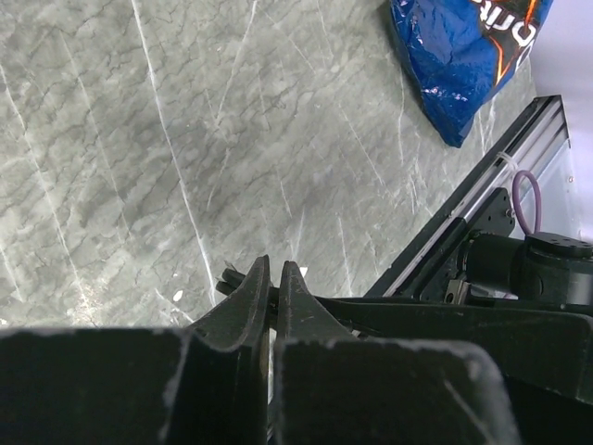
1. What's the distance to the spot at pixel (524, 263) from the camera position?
approx. 0.361m
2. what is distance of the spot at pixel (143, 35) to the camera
approx. 0.219m
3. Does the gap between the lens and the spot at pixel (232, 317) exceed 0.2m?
no
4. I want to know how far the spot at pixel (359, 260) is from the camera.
approx. 0.349m
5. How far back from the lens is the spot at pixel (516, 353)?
approx. 0.103m
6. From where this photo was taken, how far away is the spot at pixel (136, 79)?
approx. 0.220m
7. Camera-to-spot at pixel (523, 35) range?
approx. 0.337m
